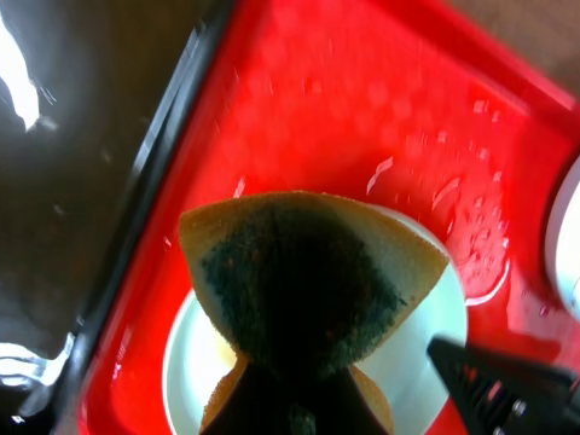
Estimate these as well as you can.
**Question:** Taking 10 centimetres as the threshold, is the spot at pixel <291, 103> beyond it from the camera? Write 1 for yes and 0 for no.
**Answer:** 1

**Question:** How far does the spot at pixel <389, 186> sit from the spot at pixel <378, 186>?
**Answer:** 0.7 centimetres.

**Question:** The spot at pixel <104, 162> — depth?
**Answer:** 18.5 centimetres.

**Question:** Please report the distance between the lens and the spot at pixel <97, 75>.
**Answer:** 17.7 centimetres.

